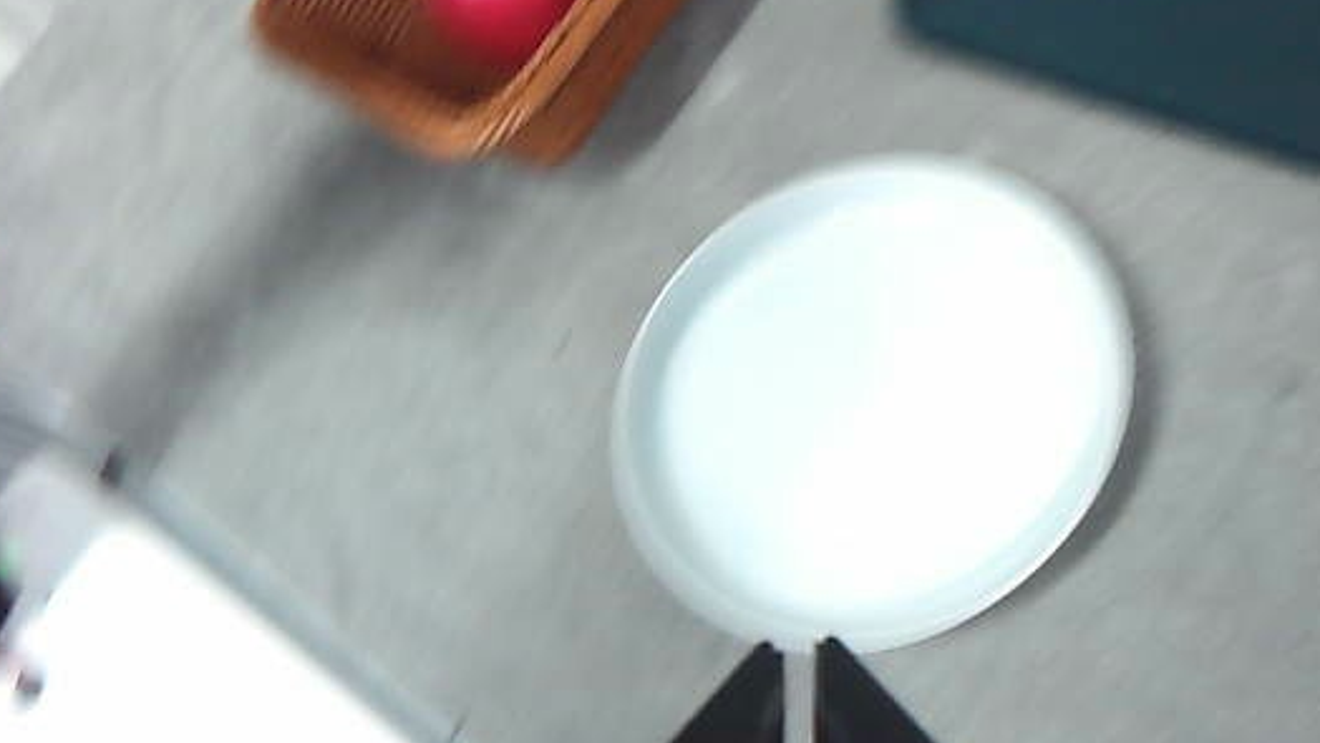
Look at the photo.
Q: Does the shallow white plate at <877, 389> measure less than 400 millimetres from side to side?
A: yes
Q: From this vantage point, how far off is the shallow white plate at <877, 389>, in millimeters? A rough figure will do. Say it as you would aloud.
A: four hundred ten millimetres
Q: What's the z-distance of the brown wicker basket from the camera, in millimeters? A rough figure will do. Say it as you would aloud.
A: five hundred fifty-two millimetres
